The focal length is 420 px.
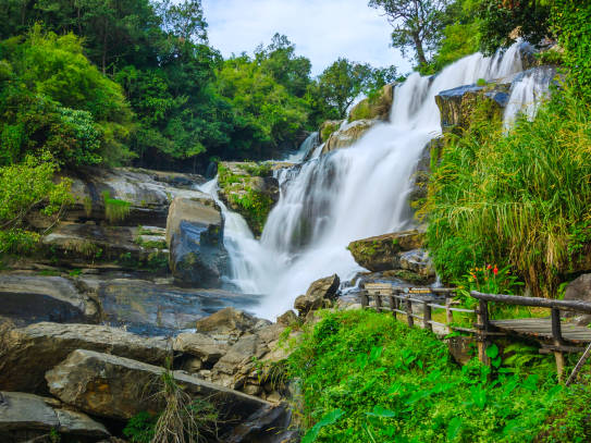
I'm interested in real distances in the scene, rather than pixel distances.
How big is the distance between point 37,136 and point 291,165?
41.9 feet

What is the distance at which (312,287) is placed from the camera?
1155 cm

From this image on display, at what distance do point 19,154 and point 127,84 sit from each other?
12.7 m

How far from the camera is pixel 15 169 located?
918 centimetres

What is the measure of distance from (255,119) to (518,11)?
22.9m

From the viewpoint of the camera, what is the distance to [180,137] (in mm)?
26813

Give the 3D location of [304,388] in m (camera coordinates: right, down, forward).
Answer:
(0.12, 2.35, 5.93)

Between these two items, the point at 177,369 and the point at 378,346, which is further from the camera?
the point at 177,369

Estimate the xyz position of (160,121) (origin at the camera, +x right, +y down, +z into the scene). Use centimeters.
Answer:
(-884, -656, 2714)

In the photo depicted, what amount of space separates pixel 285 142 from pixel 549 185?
31.4 metres

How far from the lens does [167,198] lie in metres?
18.2

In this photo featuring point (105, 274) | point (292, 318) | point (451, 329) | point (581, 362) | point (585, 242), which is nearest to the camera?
point (581, 362)

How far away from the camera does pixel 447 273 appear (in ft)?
25.9

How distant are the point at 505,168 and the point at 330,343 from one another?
436cm

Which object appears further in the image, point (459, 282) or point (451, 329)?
point (459, 282)

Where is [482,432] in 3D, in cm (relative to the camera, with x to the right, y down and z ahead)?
(136, 154, 311)

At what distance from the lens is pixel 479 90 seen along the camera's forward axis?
13.7 metres

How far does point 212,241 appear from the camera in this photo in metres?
16.7

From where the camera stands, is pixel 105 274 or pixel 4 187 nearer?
pixel 4 187

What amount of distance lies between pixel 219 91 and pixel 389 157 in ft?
74.1

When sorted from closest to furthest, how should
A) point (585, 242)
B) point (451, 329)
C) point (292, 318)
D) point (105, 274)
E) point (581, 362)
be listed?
point (581, 362), point (451, 329), point (585, 242), point (292, 318), point (105, 274)

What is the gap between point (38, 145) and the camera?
52.1 feet

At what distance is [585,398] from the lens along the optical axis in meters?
2.76
